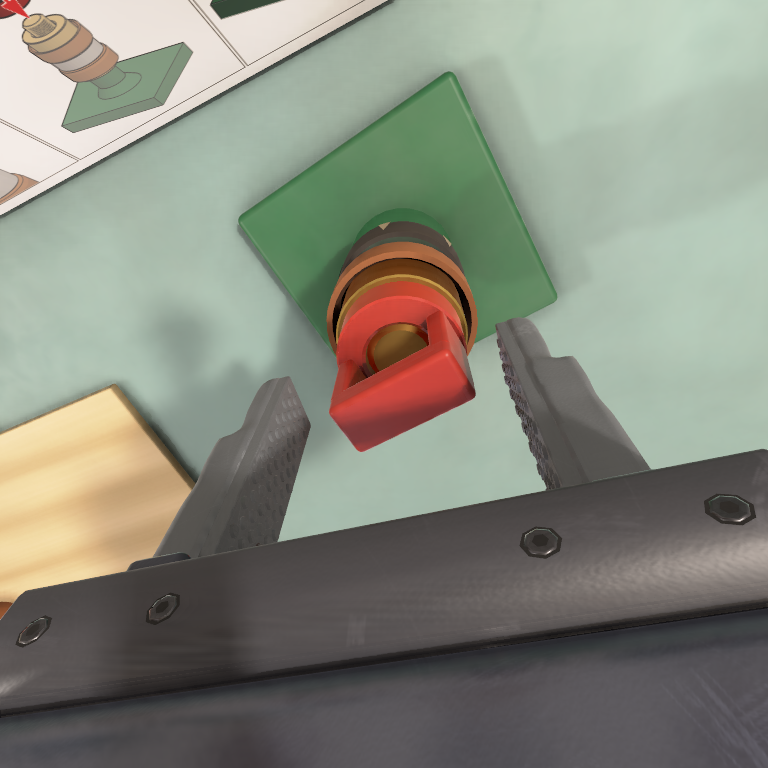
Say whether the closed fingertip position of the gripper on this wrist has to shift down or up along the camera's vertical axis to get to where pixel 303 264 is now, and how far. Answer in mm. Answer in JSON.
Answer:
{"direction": "up", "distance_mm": 63}

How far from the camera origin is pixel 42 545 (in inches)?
15.87

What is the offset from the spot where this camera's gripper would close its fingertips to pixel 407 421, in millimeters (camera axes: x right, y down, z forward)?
(3, 13, -13)

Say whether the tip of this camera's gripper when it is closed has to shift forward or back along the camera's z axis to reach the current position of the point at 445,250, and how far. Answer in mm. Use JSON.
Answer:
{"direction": "forward", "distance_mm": 55}

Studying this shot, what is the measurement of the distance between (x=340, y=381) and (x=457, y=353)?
0.038 m

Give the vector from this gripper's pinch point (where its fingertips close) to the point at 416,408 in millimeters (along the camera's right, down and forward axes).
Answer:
(5, 9, -15)

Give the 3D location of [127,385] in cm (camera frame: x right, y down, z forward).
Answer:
(-17.3, 0.1, 33.5)

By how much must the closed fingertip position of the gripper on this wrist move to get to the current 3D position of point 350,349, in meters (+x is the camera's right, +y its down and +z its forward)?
(-0.015, -0.009, 0.010)

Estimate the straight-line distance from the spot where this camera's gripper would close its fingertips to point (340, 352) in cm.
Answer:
2.3

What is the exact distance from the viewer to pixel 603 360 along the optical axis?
1.030ft

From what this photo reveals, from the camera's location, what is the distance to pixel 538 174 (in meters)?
0.262

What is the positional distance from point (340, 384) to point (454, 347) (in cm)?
3.7

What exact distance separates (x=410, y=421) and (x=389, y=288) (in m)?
0.048

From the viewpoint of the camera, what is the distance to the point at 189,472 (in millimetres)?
371

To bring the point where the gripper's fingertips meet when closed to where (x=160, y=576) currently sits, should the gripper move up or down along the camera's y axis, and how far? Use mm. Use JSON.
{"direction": "down", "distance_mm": 30}

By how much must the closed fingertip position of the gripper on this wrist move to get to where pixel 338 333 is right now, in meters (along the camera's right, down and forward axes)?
(-0.021, -0.016, 0.024)

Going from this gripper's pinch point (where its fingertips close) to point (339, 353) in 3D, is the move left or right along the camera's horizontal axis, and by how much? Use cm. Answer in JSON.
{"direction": "left", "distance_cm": 1.9}

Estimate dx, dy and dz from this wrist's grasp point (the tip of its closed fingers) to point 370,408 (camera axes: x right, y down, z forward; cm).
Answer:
(-0.8, 0.9, -1.5)

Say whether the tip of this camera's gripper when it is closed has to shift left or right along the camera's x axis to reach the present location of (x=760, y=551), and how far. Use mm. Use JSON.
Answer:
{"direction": "right", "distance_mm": 34}

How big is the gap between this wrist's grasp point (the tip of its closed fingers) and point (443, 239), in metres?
0.090
